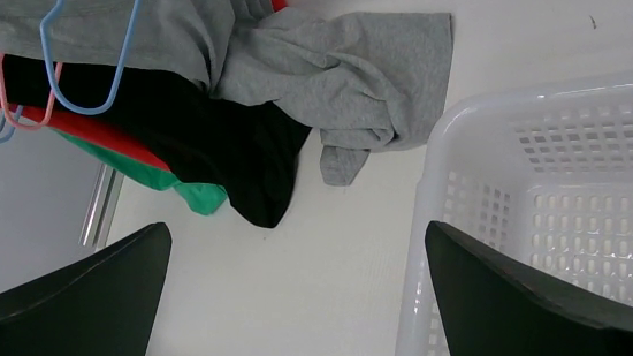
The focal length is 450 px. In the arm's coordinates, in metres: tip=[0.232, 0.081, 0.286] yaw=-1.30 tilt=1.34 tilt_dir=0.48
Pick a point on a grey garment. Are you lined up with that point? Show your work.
Grey garment: at (361, 77)
Going straight down, the gripper lands at: (532, 303)
Gap right in the image ≈ -0.115 m
Gap up in the image ≈ 0.233 m
Image right, in the arm's axes = (cos(yaw), sin(yaw)) = (cos(-1.30), sin(-1.30)) = (0.267, -0.964)
Image up, in the arm's axes = (-sin(yaw), cos(yaw)) = (0.964, 0.267)
Move = gap right × image right + gap up × image up = -0.115 × (0.267, -0.964) + 0.233 × (0.964, 0.267) = (0.194, 0.173) m
New position = tip + move = (0.232, 0.081) + (0.194, 0.173) = (0.426, 0.254) m
Length of the move = √(0.194² + 0.173²) = 0.260 m
Lined up (within 0.02 m)? 0.260 ≥ 0.02, so no
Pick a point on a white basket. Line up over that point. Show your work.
White basket: at (550, 173)
Going straight down, the gripper lands at: (532, 303)
Gap right in the image ≈ 0.035 m
Gap up in the image ≈ 0.092 m
Image right, in the arm's axes = (cos(yaw), sin(yaw)) = (cos(-1.30), sin(-1.30)) = (0.267, -0.964)
Image up, in the arm's axes = (-sin(yaw), cos(yaw)) = (0.964, 0.267)
Move = gap right × image right + gap up × image up = 0.035 × (0.267, -0.964) + 0.092 × (0.964, 0.267) = (0.098, -0.009) m
New position = tip + move = (0.232, 0.081) + (0.098, -0.009) = (0.330, 0.072) m
Length of the move = √(0.098² + (-0.009)²) = 0.098 m
Lined up before the move (within 0.02 m)? 0.098 ≥ 0.02, so no
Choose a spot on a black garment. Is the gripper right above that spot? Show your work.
Black garment: at (242, 149)
Going straight down, the gripper lands at: (532, 303)
Gap right in the image ≈ -0.278 m
Gap up in the image ≈ 0.194 m
Image right, in the arm's axes = (cos(yaw), sin(yaw)) = (cos(-1.30), sin(-1.30)) = (0.267, -0.964)
Image up, in the arm's axes = (-sin(yaw), cos(yaw)) = (0.964, 0.267)
Move = gap right × image right + gap up × image up = -0.278 × (0.267, -0.964) + 0.194 × (0.964, 0.267) = (0.113, 0.320) m
New position = tip + move = (0.232, 0.081) + (0.113, 0.320) = (0.345, 0.401) m
Length of the move = √(0.113² + 0.320²) = 0.339 m
Lined up (within 0.02 m)? 0.339 ≥ 0.02, so no
